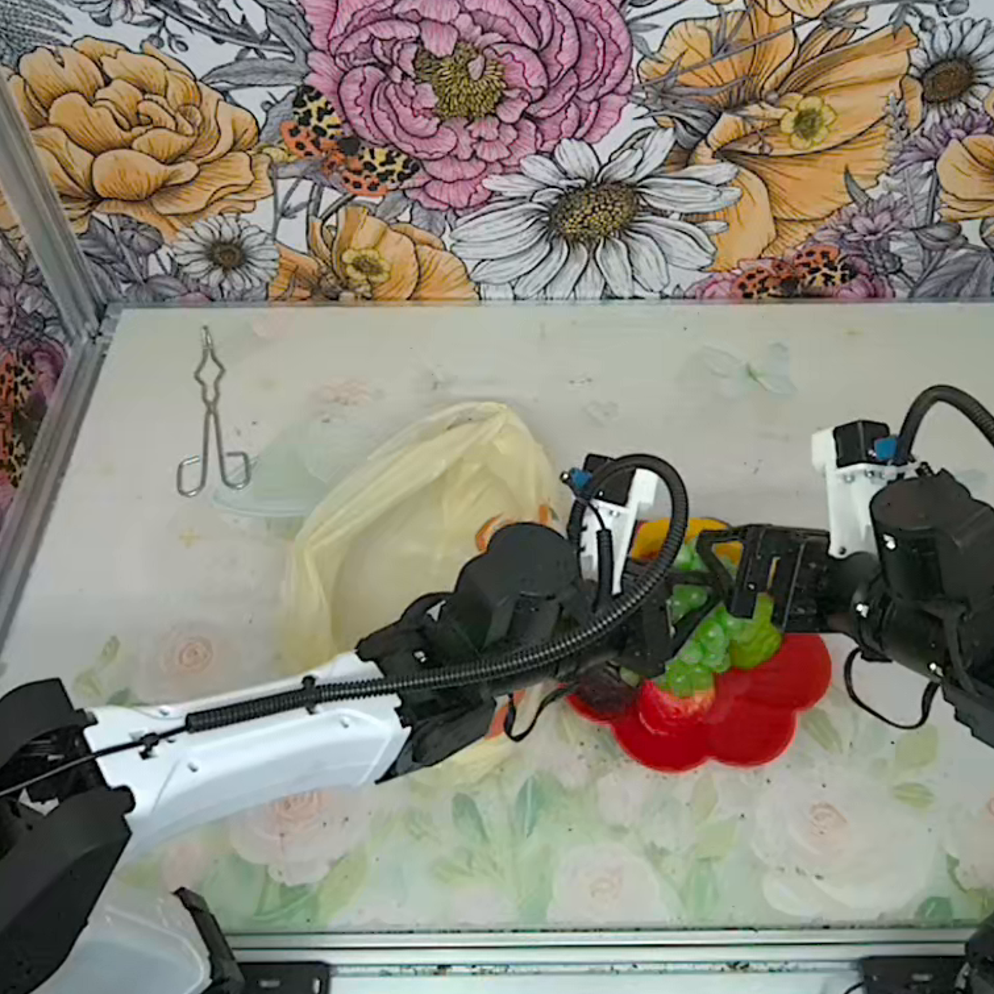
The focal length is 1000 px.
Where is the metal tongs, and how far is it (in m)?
(208, 373), 1.179 m
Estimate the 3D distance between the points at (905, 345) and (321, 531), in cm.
75.5
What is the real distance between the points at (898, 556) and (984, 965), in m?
0.322
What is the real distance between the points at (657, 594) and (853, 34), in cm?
65.0
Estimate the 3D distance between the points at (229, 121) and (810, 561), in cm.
77.6
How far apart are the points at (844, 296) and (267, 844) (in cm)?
92.1
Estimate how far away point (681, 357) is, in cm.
119.9
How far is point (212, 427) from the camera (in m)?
1.119
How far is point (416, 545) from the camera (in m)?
1.021
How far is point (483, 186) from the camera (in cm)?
114.7
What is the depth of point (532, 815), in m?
0.852
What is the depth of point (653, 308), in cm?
127.9
